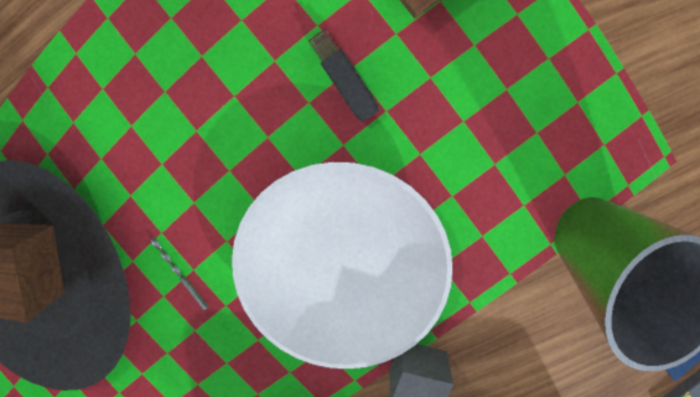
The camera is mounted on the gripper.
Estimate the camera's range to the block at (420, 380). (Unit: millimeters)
302 mm
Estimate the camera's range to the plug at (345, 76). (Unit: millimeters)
290 mm
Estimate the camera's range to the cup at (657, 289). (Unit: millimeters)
259 mm
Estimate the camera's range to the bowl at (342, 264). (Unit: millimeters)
327 mm
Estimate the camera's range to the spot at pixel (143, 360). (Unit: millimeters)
360 mm
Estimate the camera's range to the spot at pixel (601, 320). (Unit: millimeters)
217 mm
